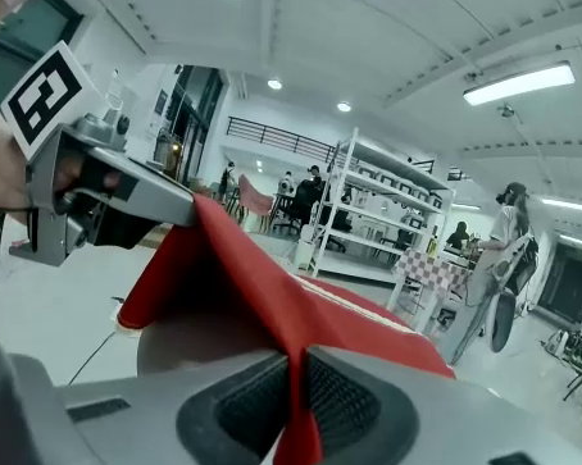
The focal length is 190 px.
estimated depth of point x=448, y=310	2.03 m
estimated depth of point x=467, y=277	1.25 m
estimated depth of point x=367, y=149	2.43 m
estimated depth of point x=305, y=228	2.87 m
